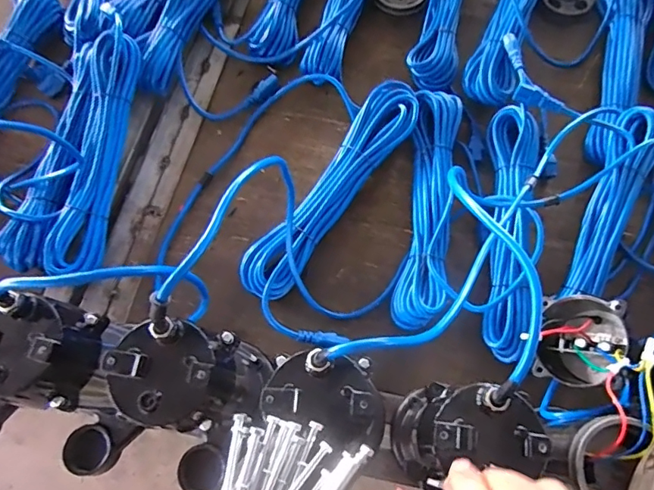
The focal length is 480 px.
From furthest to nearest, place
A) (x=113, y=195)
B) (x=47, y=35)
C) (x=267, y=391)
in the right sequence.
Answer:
(x=47, y=35)
(x=113, y=195)
(x=267, y=391)

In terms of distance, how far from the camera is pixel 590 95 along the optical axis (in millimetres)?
742

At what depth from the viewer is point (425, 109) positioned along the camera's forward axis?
690 millimetres

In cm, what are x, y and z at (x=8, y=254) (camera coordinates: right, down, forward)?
(-40.1, 1.2, 63.0)

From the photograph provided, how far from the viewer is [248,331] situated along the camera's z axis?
0.61 metres

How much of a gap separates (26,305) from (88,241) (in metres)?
0.25

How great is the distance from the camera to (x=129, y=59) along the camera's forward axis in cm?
70.0

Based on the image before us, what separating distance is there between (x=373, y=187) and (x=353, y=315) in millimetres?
193

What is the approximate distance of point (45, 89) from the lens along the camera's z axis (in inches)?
30.47

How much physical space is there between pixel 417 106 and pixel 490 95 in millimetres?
121

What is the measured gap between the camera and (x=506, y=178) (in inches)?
26.24

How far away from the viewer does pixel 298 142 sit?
2.418 feet

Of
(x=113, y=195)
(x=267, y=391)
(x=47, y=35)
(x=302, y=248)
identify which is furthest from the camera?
(x=47, y=35)

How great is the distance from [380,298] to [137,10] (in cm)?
58.8

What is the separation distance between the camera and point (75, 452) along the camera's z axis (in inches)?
21.54

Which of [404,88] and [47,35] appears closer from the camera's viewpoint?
[404,88]

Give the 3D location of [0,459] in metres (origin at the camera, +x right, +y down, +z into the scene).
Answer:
(-0.898, 0.592, 1.358)

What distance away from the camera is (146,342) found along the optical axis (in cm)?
40.3

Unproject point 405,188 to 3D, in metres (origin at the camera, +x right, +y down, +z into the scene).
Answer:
(0.114, -0.082, 0.704)

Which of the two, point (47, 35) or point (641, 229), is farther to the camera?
point (47, 35)

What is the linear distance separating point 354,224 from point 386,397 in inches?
9.18

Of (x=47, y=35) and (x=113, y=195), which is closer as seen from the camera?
(x=113, y=195)

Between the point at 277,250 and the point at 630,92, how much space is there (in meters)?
0.57
